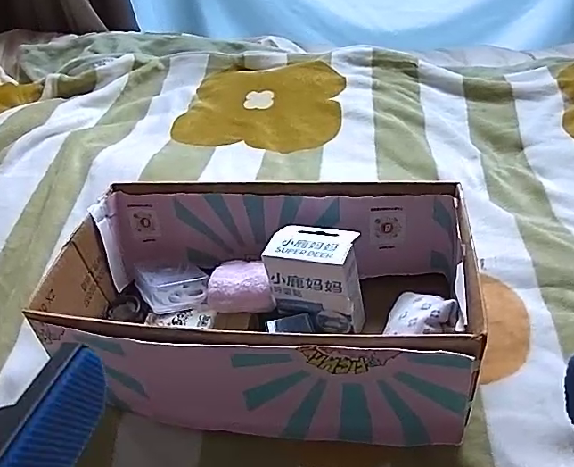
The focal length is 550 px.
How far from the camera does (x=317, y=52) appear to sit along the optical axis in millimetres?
896

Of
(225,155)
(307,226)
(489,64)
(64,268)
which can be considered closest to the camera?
(64,268)

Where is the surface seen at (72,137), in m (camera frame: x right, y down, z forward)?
(-0.286, -0.122, 0.680)

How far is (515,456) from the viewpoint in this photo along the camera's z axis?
332 millimetres

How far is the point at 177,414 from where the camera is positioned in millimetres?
389

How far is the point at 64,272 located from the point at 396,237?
0.910 feet

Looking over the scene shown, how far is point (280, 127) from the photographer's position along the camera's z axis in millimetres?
729

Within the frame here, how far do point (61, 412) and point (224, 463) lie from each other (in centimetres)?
30.2

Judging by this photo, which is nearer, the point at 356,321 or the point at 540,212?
the point at 356,321

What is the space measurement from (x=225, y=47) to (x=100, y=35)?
0.815ft

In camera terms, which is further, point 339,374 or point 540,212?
point 540,212

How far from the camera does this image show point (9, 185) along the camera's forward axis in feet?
1.979

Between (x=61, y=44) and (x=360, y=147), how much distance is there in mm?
655

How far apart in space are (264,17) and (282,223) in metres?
0.862

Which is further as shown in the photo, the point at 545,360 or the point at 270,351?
the point at 545,360

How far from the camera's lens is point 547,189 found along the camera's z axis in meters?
0.587

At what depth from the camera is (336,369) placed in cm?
32.6

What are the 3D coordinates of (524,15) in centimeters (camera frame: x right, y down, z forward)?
(52.3, -47.9, 106.2)

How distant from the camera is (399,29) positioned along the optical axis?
1.147 meters

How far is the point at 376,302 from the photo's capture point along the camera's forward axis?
46.3 centimetres

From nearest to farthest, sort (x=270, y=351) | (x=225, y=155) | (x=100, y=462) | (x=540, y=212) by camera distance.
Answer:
(x=270, y=351), (x=100, y=462), (x=540, y=212), (x=225, y=155)

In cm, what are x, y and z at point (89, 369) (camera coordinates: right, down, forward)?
(-4.4, 3.0, 11.4)

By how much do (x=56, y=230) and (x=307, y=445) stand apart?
0.361 meters
